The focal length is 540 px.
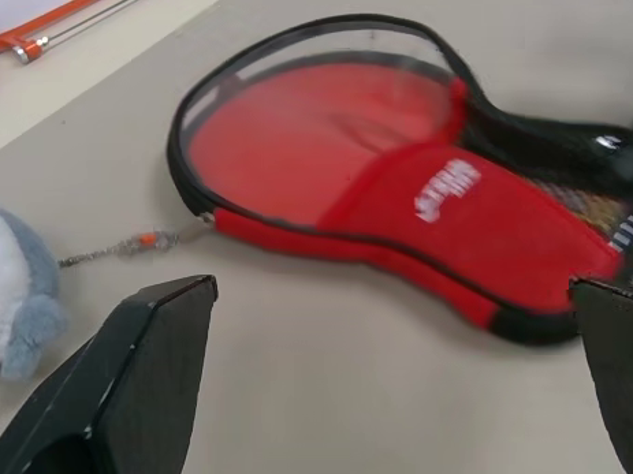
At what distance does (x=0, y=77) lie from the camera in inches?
18.97

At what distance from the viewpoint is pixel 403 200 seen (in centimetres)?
24.8

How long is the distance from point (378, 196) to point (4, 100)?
357 mm

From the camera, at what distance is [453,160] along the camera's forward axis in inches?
9.95

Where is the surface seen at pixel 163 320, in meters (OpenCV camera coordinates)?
(-0.022, 0.012, 0.078)

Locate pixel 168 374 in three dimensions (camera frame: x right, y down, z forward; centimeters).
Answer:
(-2.1, 2.0, 7.9)

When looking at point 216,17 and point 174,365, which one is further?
point 216,17

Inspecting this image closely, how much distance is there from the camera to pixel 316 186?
0.27 m

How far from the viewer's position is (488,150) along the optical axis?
26.5cm

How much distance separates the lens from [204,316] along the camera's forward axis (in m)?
0.10

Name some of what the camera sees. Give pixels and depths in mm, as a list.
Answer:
- paddle [311,137]: 302 mm

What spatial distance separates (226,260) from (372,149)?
95 millimetres

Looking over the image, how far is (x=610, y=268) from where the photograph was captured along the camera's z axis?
0.674ft

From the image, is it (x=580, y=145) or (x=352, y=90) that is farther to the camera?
(x=352, y=90)

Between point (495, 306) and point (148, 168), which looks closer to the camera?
point (495, 306)

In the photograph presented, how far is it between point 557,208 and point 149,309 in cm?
19.5

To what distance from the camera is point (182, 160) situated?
304mm

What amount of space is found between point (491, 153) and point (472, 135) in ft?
0.06
